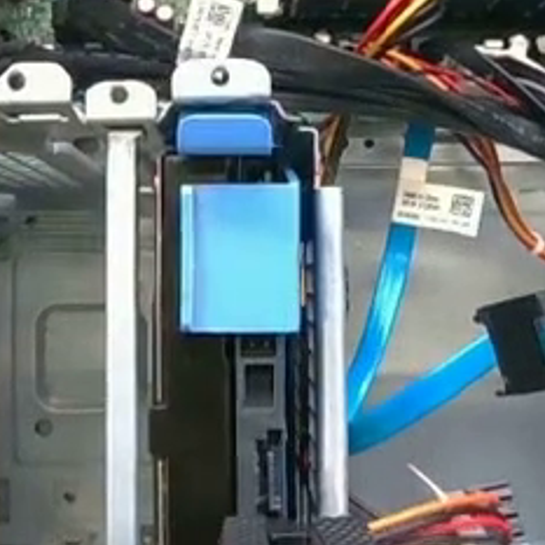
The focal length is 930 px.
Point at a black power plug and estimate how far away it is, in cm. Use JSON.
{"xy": [263, 424], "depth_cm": 16.7}
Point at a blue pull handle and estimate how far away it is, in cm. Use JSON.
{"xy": [218, 129], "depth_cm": 16.2}
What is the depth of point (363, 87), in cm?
24.0
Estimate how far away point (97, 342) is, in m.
0.32
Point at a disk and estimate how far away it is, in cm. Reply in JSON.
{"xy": [237, 251], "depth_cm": 16.4}
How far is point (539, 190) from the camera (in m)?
0.32
